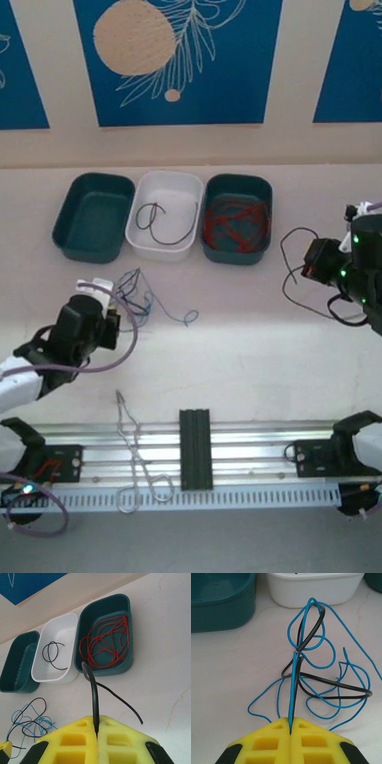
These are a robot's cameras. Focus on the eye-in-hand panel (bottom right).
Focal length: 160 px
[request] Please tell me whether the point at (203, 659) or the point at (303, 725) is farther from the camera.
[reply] The point at (203, 659).
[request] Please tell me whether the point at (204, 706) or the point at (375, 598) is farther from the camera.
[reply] The point at (375, 598).
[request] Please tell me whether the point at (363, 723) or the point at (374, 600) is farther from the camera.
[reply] The point at (374, 600).
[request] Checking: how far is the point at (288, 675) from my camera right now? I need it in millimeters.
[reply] 200 millimeters.
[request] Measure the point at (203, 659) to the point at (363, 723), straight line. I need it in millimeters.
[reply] 218 millimeters.
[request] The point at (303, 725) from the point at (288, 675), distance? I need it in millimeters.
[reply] 121 millimeters.
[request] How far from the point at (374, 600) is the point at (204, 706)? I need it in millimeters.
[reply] 306 millimeters.
